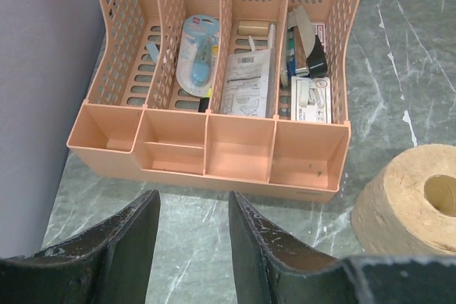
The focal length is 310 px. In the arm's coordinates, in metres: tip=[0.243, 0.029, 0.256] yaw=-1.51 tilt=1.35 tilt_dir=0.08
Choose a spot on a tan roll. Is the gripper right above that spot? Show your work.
Tan roll: at (404, 210)
Spot straight below the gripper: (221, 272)
Offset right in the picture ~ 0.173 m
Offset up in the picture ~ 0.039 m
Picture right, in the arm's axes = (cos(yaw), sin(yaw)) = (cos(-1.51), sin(-1.51)) = (0.061, -0.998)
Picture up, in the arm's axes = (-sin(yaw), cos(yaw)) = (0.998, 0.061)
Move = offset right * picture right + offset up * picture up = 0.173 * (0.061, -0.998) + 0.039 * (0.998, 0.061) = (0.049, -0.170) m
Goal = tip + move = (0.243, 0.029) + (0.049, -0.170) = (0.292, -0.141) m
Length of the move = sqrt(0.049**2 + (-0.170)**2) = 0.177 m
Lined up (within 0.02 m)? 0.177 >= 0.02, so no
